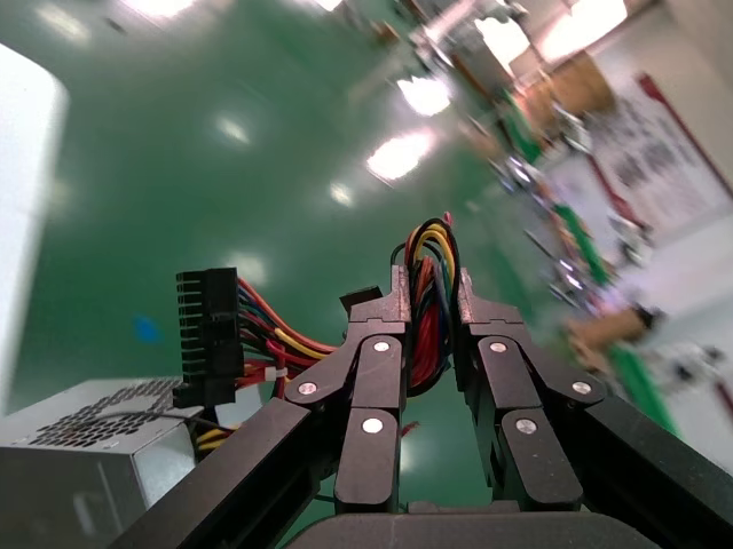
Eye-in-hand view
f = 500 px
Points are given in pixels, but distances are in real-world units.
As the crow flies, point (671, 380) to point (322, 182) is 5.3m.
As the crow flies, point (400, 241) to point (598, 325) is 3.5m.
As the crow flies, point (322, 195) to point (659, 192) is 5.8m.
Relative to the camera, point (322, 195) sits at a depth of 2.9m.
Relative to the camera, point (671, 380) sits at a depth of 5.9m.
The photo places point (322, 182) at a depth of 2.9m.
